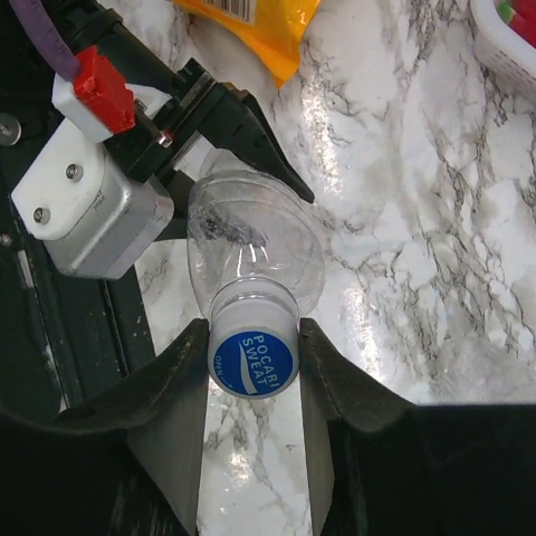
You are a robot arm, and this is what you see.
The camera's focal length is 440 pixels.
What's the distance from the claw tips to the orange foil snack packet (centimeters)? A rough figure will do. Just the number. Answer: 27
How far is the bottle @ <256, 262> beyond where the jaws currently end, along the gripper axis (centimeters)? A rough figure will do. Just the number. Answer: 3
